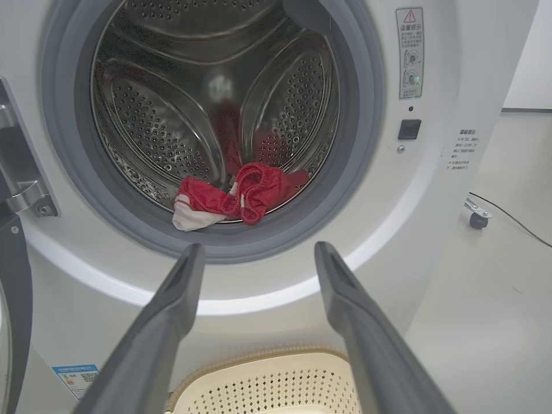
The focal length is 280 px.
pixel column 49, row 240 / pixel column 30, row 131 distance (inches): 4.5
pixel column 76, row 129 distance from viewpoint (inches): 9.8
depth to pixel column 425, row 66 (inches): 10.4
